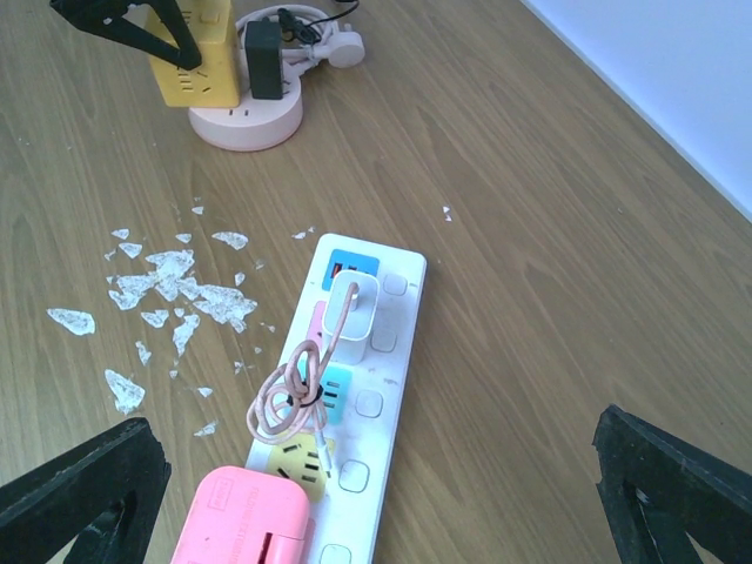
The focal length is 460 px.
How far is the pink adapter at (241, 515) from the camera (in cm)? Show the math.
True size ≈ 5.8 cm
Edge pixels: (188, 515), (308, 515)
Size in the image = 308 − 188 = 120 px
Distance from the camera = focal length × true size / size in the image = 460 × 5.8 / 120 = 22.2 cm
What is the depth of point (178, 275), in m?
0.334
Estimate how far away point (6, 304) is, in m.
0.310
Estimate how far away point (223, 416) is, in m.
0.290
